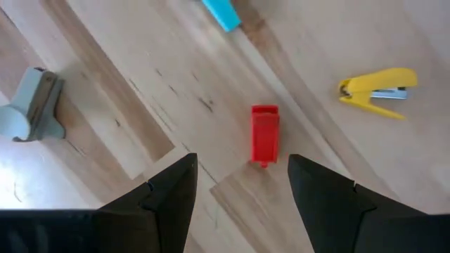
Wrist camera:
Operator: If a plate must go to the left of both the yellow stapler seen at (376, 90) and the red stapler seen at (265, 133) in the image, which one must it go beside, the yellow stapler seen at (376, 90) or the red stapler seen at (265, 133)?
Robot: The red stapler.
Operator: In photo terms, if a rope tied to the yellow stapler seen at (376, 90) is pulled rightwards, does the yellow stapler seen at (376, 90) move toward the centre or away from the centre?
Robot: Away from the centre.
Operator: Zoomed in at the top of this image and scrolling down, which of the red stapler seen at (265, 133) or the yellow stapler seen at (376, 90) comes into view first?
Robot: The yellow stapler.
